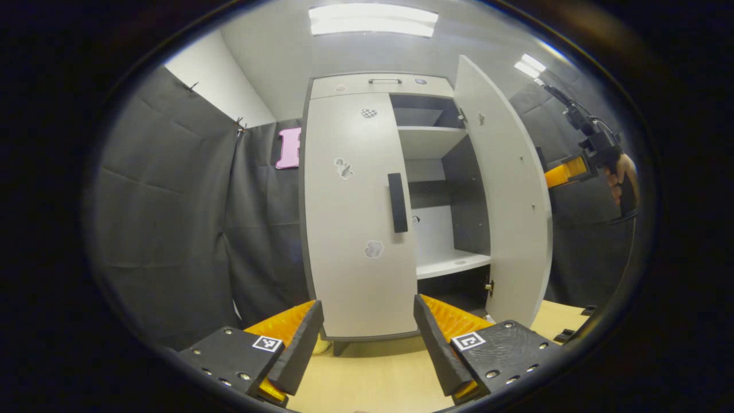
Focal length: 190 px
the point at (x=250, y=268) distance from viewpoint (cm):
89.3
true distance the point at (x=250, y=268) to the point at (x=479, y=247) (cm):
118.1
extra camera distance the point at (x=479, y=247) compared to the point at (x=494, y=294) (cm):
11.5
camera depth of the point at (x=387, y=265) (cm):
47.0
